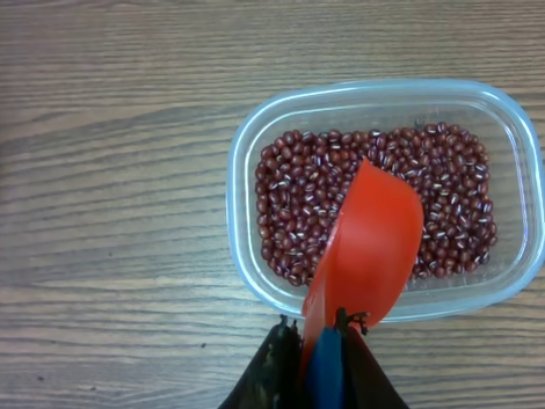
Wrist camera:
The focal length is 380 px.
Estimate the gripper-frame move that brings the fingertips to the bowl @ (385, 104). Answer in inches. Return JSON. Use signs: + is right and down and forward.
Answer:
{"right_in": 1.2, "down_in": -1.5, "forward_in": 5.1}
